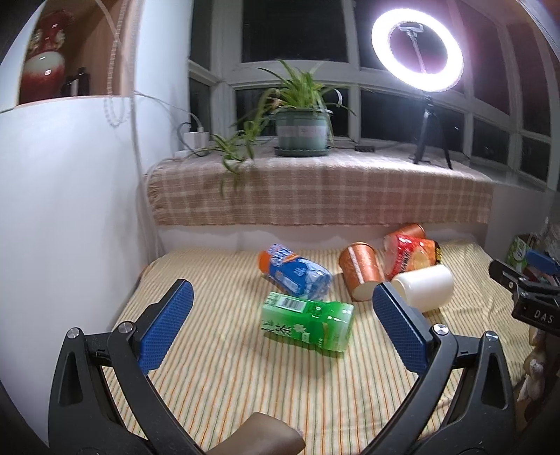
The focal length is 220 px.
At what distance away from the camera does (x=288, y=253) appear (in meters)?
0.37

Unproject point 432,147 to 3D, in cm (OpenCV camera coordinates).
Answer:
(98.8, -48.8, 108.4)

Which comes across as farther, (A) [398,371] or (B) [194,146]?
(B) [194,146]

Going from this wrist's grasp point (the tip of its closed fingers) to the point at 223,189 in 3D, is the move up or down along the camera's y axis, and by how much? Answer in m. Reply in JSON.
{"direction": "up", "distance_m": 0.104}

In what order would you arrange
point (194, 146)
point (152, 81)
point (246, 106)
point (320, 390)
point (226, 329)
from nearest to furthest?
point (320, 390), point (226, 329), point (152, 81), point (194, 146), point (246, 106)

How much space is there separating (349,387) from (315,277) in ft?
0.55

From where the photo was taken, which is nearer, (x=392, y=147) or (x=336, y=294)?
(x=336, y=294)

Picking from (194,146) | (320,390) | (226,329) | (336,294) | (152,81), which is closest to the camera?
(320,390)

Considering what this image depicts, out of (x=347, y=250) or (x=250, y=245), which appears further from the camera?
(x=250, y=245)

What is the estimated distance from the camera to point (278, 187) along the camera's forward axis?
17.22 inches

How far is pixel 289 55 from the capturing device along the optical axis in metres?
0.92

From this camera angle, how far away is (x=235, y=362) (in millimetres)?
239

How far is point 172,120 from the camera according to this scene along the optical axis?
542mm

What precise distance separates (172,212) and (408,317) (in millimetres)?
509

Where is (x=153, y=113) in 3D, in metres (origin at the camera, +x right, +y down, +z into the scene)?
(-0.334, -0.285, 0.443)

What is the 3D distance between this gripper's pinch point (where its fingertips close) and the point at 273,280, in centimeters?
27.9

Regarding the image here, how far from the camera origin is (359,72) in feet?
3.01

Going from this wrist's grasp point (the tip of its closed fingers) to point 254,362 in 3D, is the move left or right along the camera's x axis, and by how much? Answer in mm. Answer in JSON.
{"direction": "left", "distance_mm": 34}

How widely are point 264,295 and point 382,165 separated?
36.3 centimetres

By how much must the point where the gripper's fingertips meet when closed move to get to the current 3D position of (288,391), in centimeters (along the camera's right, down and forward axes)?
(1.0, 16.6, 6.9)

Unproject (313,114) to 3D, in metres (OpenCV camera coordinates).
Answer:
(0.078, -0.253, 0.457)

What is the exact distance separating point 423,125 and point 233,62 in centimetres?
99.2

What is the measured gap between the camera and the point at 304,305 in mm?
262

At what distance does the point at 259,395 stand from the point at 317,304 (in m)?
0.14

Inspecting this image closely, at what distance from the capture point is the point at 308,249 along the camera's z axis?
0.49 metres

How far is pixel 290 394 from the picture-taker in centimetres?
19.6

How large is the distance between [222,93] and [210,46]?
0.985 feet
